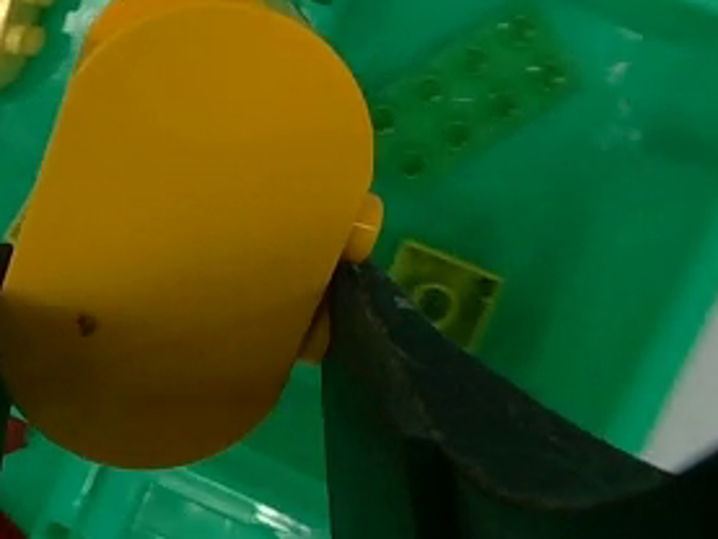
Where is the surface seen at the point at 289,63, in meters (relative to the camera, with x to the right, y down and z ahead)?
(-0.008, -0.024, 0.116)

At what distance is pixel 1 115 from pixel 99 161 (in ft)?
0.733

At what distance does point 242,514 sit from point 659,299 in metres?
0.115

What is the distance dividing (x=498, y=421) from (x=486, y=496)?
0.026 meters

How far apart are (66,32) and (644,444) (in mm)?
205

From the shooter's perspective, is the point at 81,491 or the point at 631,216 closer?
the point at 81,491

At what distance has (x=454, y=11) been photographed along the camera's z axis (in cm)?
31.1

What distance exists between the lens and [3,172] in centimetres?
32.1

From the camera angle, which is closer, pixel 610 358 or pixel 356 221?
pixel 356 221

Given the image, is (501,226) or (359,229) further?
(501,226)

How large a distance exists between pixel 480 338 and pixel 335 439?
7.56 inches

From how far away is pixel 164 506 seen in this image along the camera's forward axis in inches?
13.44

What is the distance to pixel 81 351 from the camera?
0.401 ft

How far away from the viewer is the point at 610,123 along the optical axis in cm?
32.0

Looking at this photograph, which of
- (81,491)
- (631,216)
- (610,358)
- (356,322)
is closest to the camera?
(356,322)

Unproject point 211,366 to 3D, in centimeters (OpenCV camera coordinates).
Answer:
(-1.8, 1.2, 12.7)

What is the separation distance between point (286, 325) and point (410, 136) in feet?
0.635

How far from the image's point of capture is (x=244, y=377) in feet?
0.422

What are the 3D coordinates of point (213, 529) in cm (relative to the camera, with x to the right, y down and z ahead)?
(-4.9, 8.6, 34.3)

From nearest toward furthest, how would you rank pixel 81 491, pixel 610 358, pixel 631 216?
pixel 81 491 → pixel 610 358 → pixel 631 216

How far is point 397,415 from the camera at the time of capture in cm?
8.9

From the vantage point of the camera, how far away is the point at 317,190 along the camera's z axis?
0.402ft

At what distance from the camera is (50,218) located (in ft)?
0.382
